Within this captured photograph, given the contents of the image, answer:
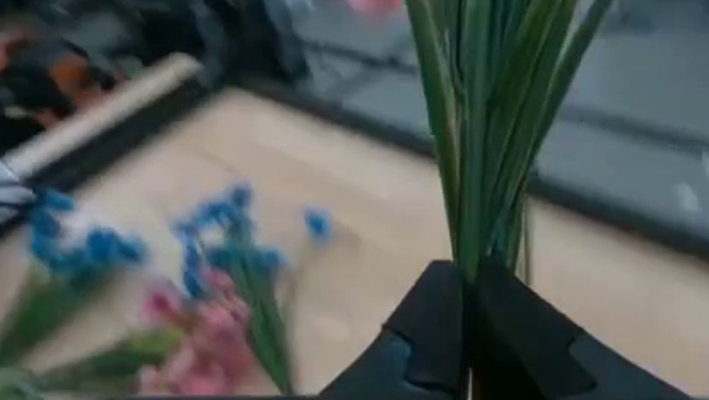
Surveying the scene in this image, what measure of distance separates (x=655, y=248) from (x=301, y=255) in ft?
1.004

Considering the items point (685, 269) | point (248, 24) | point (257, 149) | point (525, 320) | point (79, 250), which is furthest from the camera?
point (248, 24)

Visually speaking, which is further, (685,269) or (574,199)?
(574,199)

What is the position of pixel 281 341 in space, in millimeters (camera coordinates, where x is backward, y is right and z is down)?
(-446, -56, 110)

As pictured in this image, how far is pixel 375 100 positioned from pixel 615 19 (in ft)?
3.802

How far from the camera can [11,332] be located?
0.535 meters

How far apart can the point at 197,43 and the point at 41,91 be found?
1.876 ft

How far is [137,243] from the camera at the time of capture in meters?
0.590

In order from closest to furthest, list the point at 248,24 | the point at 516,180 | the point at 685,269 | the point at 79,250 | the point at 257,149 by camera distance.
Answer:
the point at 516,180, the point at 685,269, the point at 79,250, the point at 257,149, the point at 248,24

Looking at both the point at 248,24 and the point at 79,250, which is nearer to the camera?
the point at 79,250

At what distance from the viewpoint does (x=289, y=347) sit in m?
0.448

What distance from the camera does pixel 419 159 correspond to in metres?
0.578

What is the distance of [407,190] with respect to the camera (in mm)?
547

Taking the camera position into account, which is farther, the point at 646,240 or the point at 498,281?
the point at 646,240

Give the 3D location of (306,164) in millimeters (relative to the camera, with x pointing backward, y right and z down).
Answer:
(-624, -51, -39)

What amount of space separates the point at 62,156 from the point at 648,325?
0.707 meters

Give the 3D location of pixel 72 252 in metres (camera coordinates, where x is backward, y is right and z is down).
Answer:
(-0.558, -0.266, 0.049)

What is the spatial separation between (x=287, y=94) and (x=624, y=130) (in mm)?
1493

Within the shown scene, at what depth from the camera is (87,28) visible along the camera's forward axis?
11.591 feet

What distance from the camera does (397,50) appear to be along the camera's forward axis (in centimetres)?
253.2

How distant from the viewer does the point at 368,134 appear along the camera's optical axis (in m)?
0.625

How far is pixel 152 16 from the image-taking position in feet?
7.416

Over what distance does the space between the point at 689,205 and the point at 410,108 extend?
3.501ft
